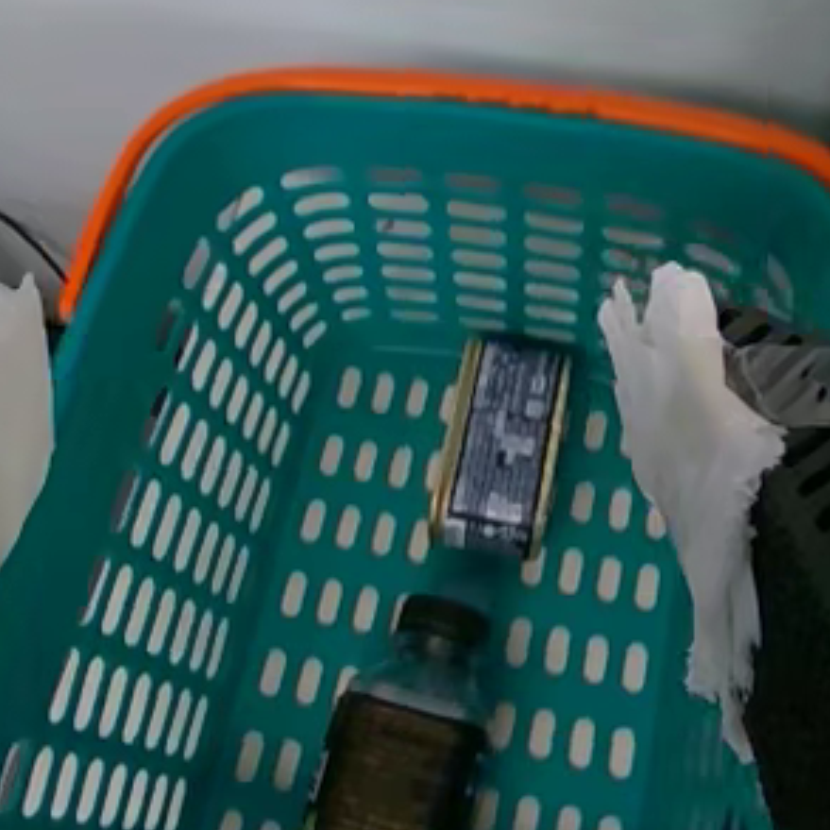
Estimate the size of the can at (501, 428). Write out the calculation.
Physical size ≈ 9.9 cm
Opposite edges: (480, 548), (518, 339)
Size in the image = √((518 - 480)² + (548 - 339)²) = 212 px
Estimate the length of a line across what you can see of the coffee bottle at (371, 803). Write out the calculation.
Physical size ≈ 6.1 cm
Opposite edges: (317, 789), (465, 827)
Size in the image = √((465 - 317)² + (827 - 789)²) = 153 px
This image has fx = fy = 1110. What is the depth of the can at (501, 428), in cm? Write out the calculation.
Distance from the camera = focal length × physical size / size in the image = 1110 × 9.9 / 212 = 51.8 cm
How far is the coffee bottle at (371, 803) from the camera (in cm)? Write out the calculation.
Distance from the camera = focal length × physical size / size in the image = 1110 × 6.1 / 153 = 44.3 cm
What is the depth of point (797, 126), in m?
0.56
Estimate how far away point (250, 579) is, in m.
0.52
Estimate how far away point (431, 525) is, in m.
0.49
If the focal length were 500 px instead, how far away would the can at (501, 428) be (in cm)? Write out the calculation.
Distance from the camera = focal length × physical size / size in the image = 500 × 9.9 / 212 = 23.3 cm
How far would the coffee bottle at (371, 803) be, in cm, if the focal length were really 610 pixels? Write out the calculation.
Distance from the camera = focal length × physical size / size in the image = 610 × 6.1 / 153 = 24.3 cm
